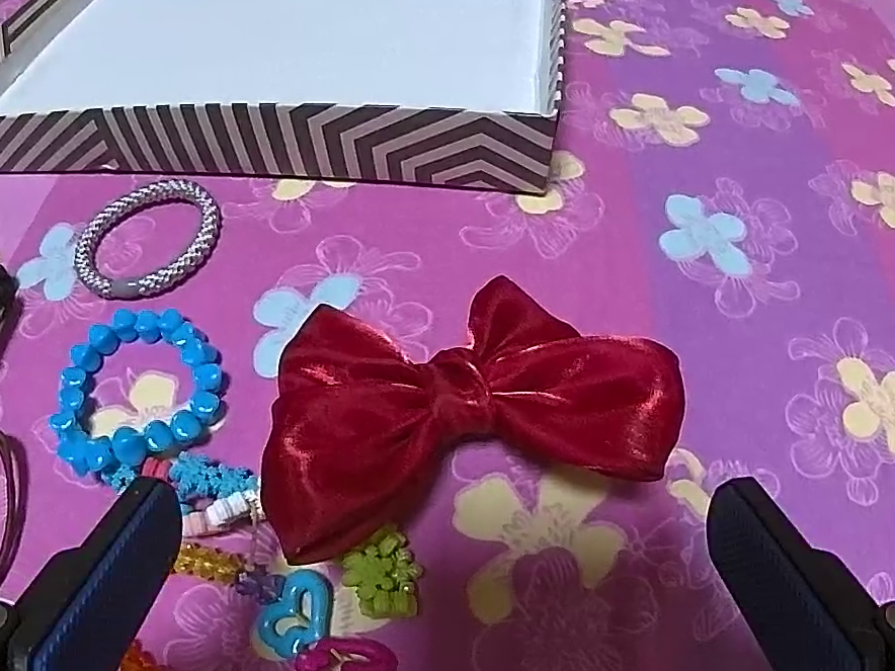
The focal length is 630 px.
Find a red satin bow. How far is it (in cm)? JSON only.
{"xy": [364, 421], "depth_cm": 15.3}
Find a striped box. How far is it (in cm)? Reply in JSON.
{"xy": [325, 143], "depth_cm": 22.1}
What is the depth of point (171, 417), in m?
0.169
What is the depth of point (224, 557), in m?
0.150
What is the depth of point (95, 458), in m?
0.154
